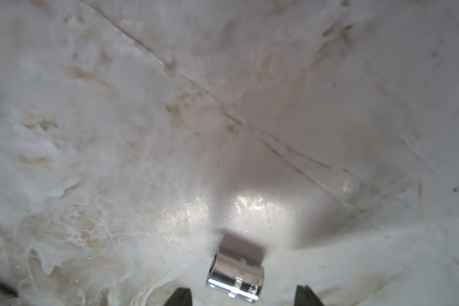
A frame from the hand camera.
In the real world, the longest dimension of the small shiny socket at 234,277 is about 2.6 cm.
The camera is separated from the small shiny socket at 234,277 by 10.1 cm.
